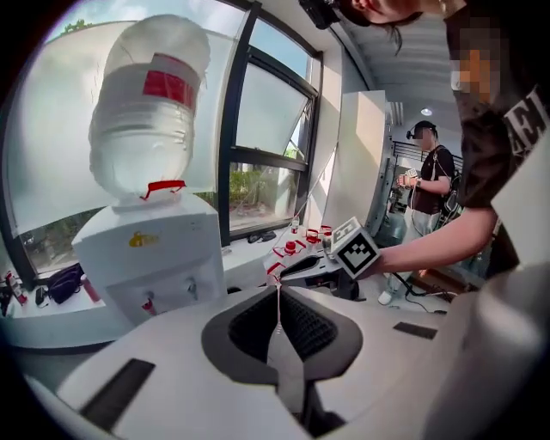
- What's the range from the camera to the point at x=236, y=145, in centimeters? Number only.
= 78.8
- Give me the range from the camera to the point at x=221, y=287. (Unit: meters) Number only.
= 0.341
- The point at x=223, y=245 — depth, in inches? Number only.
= 37.0
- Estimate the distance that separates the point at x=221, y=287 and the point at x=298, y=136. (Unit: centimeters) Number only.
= 152.8
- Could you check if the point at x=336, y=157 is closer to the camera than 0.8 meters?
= no
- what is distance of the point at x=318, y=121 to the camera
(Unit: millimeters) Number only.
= 1162
